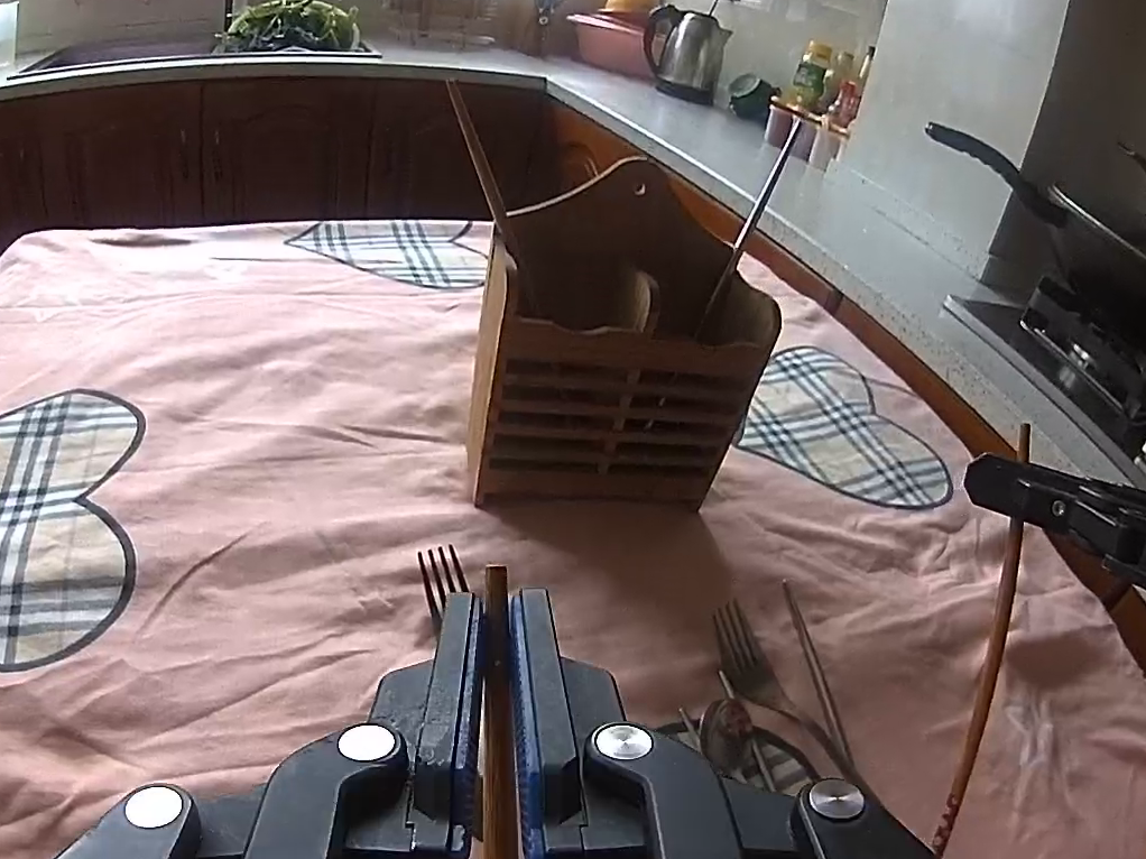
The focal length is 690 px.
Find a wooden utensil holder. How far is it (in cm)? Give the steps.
Location: (606, 404)
Edges: (612, 498), (646, 161)
Size in pixels = √((646 − 612)² + (498 − 161)²) = 339 px
Actual size ≈ 18.9 cm
Distance from the camera = focal length × actual size / size in pixels = 690 × 18.9 / 339 = 38.5 cm
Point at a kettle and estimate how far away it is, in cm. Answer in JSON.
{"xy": [686, 45], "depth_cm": 139.9}
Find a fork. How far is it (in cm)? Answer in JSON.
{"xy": [443, 566], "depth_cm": 33.8}
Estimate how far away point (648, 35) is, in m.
1.437
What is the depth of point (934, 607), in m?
0.353
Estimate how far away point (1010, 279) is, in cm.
77.7
